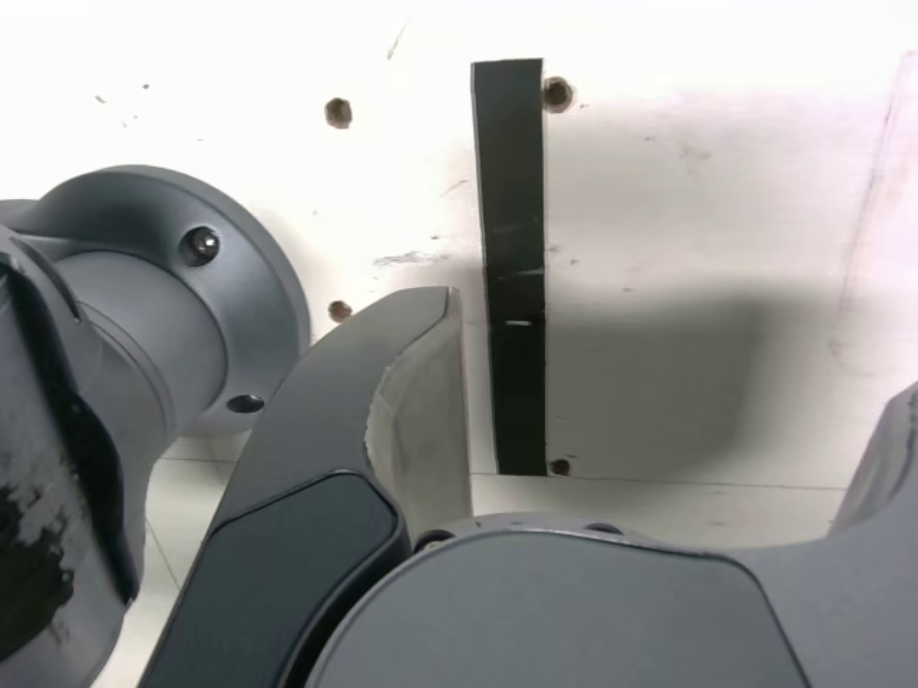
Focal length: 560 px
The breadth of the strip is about 2 cm.
